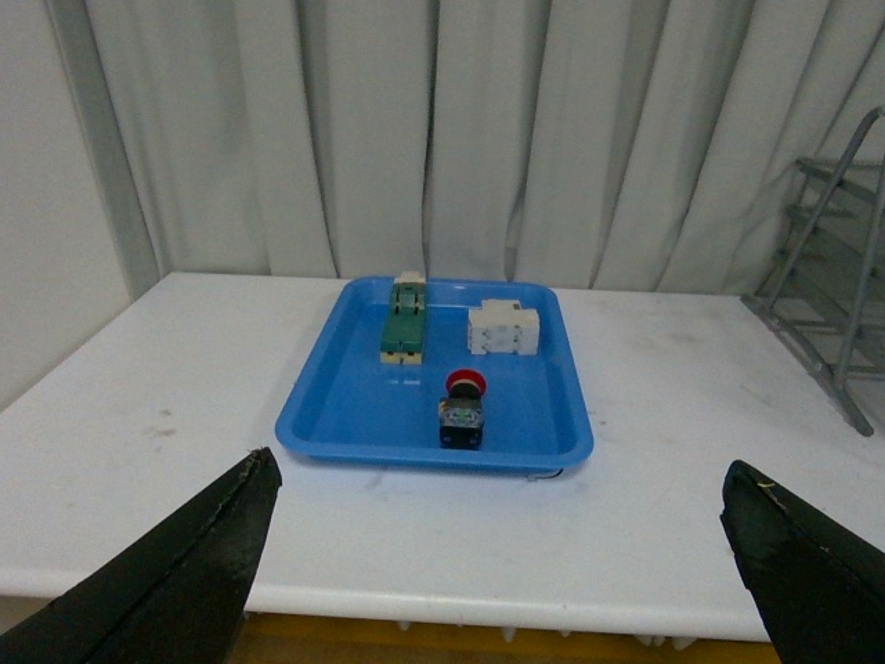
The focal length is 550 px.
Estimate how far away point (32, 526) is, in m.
0.404
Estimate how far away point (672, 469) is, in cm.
46.9
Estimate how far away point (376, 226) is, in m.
0.693
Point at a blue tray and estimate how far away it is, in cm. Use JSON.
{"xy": [357, 408], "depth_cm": 53.0}
